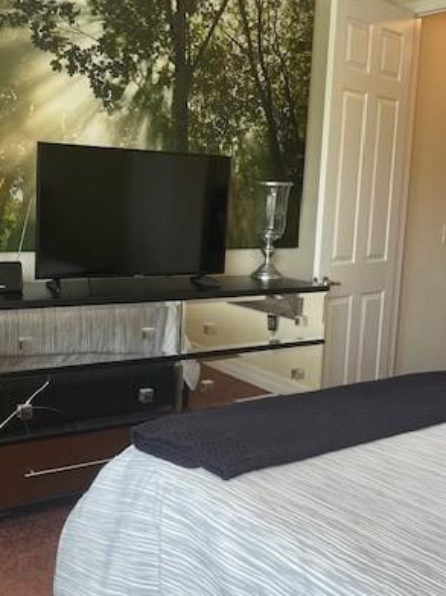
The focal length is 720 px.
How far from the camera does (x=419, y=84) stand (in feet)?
14.1

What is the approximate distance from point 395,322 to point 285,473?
292 cm

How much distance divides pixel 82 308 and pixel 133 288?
30cm

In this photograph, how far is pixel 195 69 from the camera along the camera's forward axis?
3.33m

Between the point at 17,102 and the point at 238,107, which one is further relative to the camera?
the point at 238,107

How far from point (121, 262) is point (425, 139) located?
230 cm

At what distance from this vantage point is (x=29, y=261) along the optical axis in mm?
2977

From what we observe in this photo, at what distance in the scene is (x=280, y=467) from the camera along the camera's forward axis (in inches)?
58.1

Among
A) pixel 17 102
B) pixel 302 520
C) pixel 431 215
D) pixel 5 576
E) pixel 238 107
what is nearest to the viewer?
pixel 302 520

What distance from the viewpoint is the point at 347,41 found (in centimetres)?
362

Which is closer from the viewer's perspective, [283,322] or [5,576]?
[5,576]

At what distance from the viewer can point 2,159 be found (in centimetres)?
284

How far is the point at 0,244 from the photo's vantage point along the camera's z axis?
2.87 m

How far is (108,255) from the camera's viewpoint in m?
2.90

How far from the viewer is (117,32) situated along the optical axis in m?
3.06

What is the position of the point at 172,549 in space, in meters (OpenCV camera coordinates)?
(-0.10, 0.47, 1.37)

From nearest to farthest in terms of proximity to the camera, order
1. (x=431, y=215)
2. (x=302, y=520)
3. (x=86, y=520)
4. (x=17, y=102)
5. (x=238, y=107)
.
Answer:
(x=302, y=520), (x=86, y=520), (x=17, y=102), (x=238, y=107), (x=431, y=215)

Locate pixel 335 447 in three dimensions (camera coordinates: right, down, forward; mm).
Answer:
(241, 321, 1595)

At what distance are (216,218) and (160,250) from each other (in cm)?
34

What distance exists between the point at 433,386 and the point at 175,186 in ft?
4.74

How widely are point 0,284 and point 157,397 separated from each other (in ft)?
2.55

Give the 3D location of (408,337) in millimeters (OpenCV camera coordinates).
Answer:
(1134, 239, 4533)

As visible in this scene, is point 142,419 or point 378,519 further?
point 142,419
